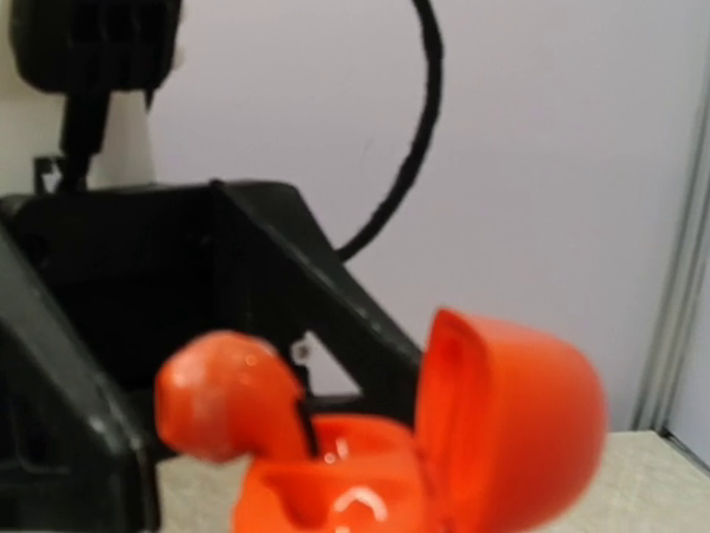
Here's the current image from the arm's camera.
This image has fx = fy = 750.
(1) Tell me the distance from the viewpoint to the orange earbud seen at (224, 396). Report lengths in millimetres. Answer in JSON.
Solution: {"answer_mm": 82}
